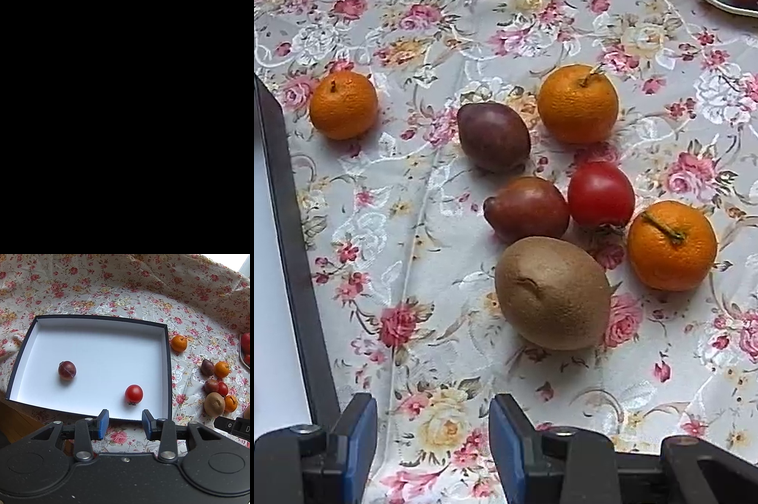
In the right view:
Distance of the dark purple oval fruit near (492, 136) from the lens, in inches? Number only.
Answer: 10.6
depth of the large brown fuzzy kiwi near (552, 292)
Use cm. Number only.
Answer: 21.5
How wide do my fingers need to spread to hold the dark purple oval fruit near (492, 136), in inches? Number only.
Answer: 1.4
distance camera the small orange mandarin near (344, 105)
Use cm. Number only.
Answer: 29.6
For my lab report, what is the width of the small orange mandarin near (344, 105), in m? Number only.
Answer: 0.042
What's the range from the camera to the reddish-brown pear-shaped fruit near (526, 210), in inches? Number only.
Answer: 9.9
